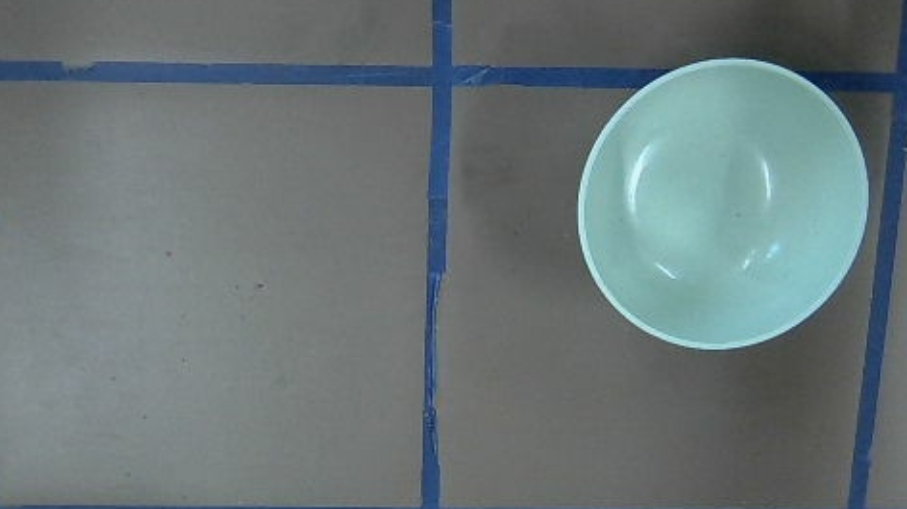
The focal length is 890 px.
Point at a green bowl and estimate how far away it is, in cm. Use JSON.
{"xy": [723, 183], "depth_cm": 46.1}
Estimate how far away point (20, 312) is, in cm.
47.1
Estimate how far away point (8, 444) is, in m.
0.484
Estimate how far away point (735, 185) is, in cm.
46.1
